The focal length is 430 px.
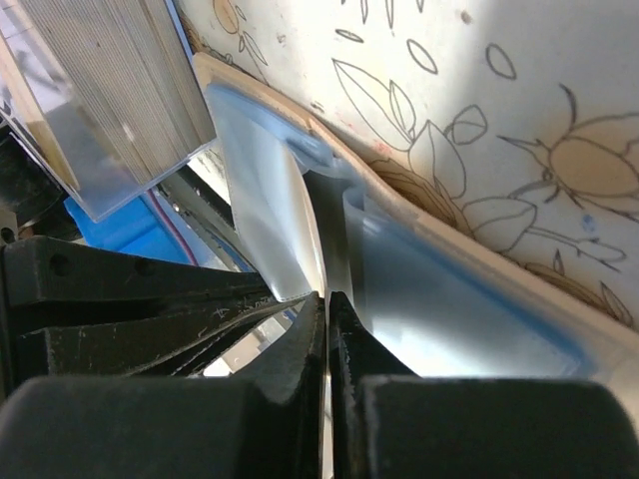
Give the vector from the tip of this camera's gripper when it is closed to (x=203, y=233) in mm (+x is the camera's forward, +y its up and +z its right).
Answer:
(252, 26, -110)

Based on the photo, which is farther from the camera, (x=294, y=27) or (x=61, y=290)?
(x=61, y=290)

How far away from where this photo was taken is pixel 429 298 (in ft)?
0.359

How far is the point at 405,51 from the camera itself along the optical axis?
7.7 cm

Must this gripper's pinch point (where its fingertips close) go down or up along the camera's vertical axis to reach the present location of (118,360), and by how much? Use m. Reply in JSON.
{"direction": "down", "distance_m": 0.021}

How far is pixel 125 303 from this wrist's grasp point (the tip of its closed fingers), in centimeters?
7.4

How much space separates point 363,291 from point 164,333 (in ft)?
0.265

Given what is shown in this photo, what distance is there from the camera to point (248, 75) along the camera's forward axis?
5.28 inches

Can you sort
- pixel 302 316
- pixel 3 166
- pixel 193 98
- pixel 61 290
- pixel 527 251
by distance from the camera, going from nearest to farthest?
1. pixel 527 251
2. pixel 302 316
3. pixel 61 290
4. pixel 193 98
5. pixel 3 166

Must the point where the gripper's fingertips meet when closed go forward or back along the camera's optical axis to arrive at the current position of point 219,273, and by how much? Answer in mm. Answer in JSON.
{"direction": "forward", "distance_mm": 40}

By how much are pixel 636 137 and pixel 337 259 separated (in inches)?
3.60

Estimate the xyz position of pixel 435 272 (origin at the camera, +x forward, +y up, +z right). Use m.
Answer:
(0.102, -0.008, 0.028)

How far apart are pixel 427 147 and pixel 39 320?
13.3 cm

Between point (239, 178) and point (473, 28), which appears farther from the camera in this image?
point (239, 178)

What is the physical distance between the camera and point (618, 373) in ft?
0.253

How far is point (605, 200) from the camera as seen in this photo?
0.064 m

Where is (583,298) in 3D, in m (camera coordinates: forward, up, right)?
(0.080, -0.011, 0.050)

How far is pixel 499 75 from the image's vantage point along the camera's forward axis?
0.214 ft

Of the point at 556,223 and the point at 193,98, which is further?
the point at 193,98

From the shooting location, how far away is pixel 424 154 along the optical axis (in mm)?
91

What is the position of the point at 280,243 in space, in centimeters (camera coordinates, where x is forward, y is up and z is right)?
(17.1, -0.2, -1.5)

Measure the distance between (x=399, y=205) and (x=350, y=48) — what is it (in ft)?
0.120

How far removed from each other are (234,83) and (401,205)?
7.0 centimetres

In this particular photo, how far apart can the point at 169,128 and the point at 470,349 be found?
0.131m

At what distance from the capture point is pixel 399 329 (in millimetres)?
129

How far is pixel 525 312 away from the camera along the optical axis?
0.286 feet

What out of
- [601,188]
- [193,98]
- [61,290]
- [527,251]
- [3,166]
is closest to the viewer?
[601,188]
